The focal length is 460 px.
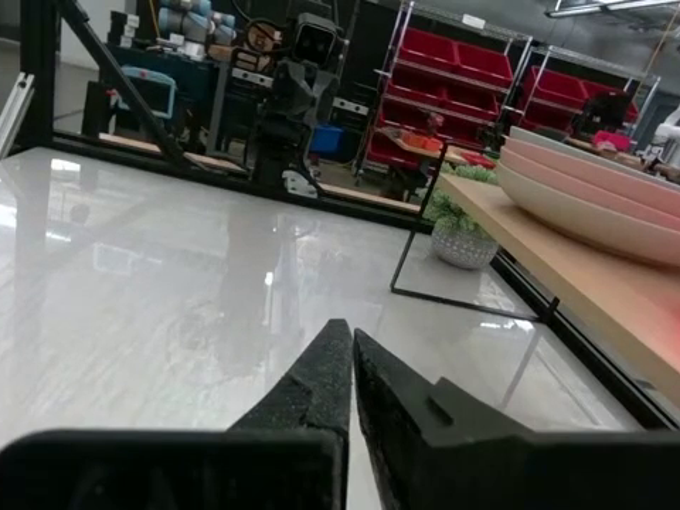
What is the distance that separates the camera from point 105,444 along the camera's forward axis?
0.034m

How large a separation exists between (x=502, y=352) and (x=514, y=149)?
0.210 metres

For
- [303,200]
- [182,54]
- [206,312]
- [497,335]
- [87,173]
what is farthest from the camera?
[182,54]

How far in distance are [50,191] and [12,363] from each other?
12.25 inches

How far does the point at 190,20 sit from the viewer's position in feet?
7.504

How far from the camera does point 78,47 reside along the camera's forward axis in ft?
2.163

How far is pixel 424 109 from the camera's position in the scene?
3.418 meters

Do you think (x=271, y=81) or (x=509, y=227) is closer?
(x=509, y=227)

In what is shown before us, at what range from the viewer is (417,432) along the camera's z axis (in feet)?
0.201

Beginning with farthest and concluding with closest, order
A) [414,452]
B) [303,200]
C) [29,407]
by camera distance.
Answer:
[303,200] → [29,407] → [414,452]

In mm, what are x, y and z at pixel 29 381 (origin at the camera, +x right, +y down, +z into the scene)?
(-188, 77, 258)

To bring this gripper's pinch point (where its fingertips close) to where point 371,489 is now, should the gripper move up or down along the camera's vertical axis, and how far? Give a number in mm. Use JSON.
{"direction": "down", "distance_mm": 117}

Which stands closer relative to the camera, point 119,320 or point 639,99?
point 119,320

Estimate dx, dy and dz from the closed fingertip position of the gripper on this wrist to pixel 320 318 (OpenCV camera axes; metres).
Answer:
(-0.019, 0.039, 0.316)

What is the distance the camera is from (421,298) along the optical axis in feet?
1.743

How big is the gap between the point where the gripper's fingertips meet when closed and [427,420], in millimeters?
49

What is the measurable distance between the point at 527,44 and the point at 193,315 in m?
4.085

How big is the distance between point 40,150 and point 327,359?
28.17 inches

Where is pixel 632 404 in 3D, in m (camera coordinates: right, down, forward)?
(0.266, 0.137, 0.440)

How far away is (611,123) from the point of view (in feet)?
12.316

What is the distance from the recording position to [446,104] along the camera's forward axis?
11.412ft

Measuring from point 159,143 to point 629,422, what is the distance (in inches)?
25.99

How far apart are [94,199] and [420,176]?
9.212ft

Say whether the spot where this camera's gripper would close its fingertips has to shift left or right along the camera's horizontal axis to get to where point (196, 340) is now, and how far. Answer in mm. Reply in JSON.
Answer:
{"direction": "left", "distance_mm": 111}

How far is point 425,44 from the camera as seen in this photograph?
3343 millimetres

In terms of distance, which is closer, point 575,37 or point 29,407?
point 29,407

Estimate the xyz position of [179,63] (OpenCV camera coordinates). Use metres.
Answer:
(-0.802, -0.955, 2.206)
